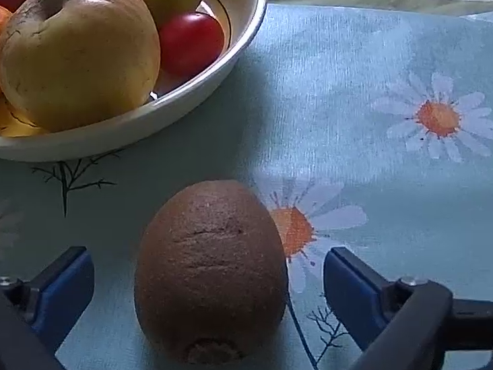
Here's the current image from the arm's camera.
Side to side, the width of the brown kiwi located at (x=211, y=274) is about 1.5 inches.
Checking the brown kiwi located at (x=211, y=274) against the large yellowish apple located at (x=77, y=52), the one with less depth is the brown kiwi.
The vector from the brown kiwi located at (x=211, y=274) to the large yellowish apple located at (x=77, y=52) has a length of 4.2 inches.
